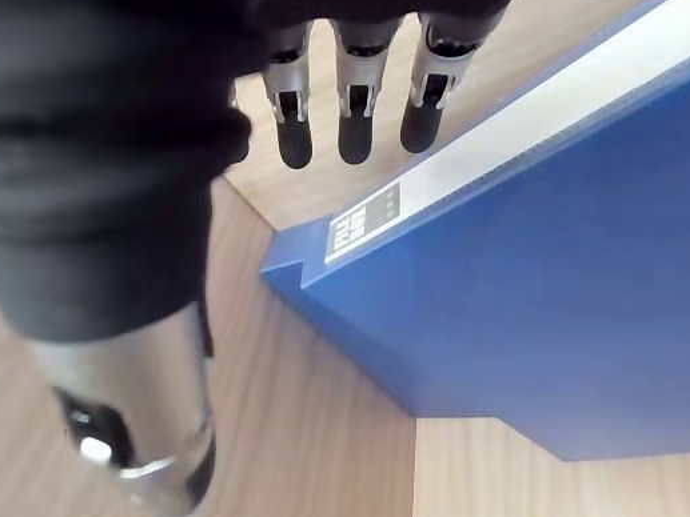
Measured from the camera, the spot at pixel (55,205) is 45 mm away.
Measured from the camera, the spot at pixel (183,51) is 44 mm away.
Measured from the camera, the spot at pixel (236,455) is 229 mm away.
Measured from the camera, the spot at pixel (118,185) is 47 mm away.
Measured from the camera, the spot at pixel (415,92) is 155 mm away.
